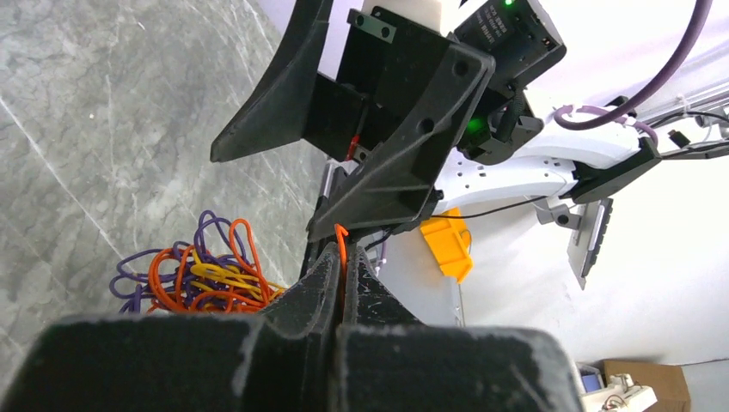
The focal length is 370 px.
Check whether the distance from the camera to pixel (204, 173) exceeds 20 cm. yes
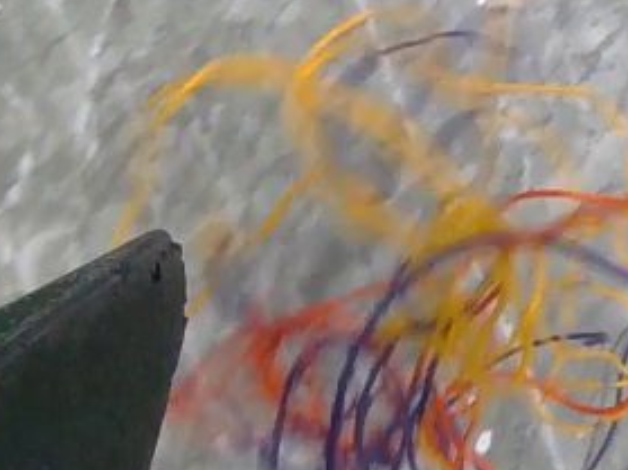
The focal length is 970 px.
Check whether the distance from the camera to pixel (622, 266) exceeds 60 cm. no
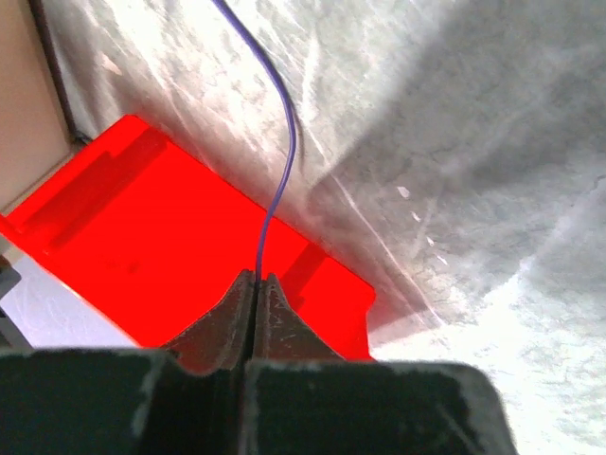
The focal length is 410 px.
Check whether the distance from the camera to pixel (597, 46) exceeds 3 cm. yes
